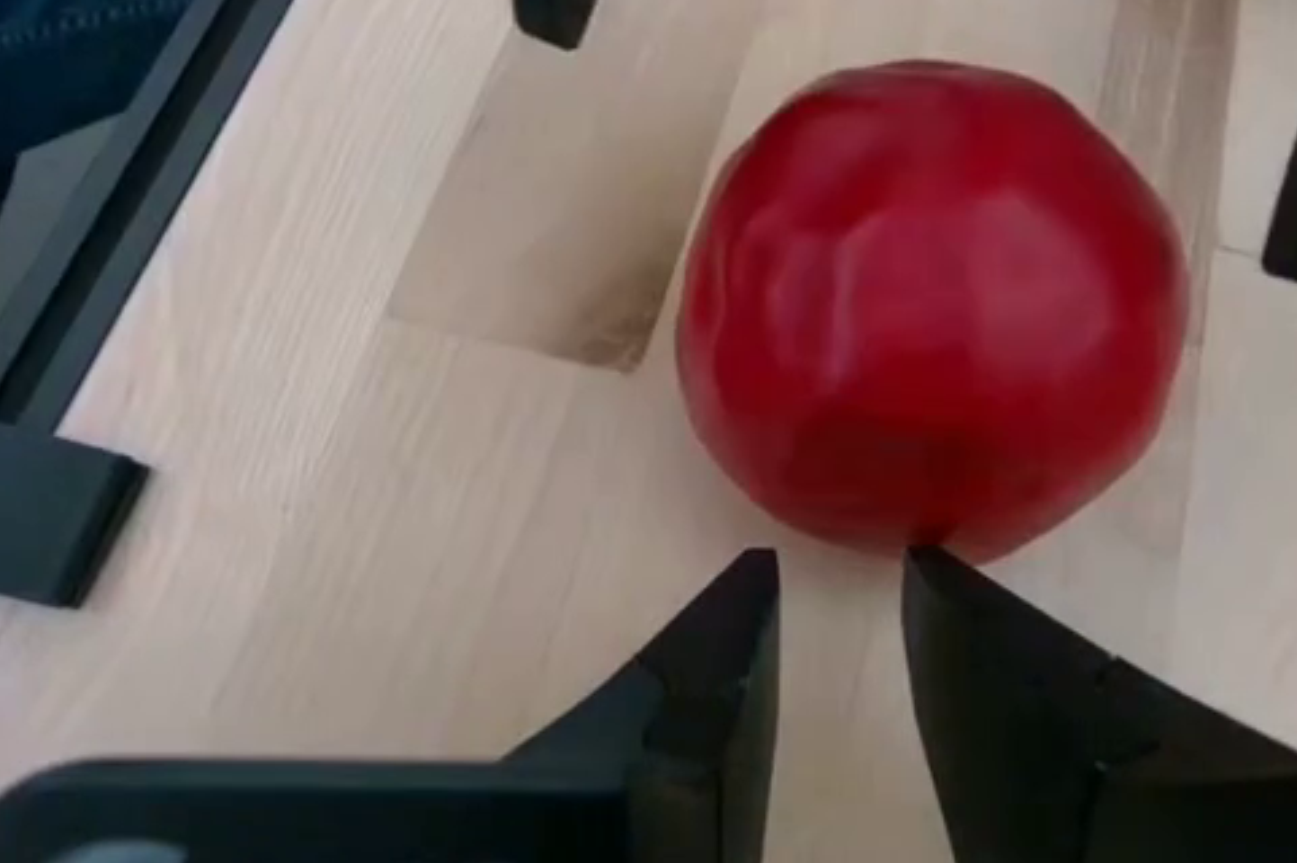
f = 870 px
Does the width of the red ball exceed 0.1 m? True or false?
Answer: False
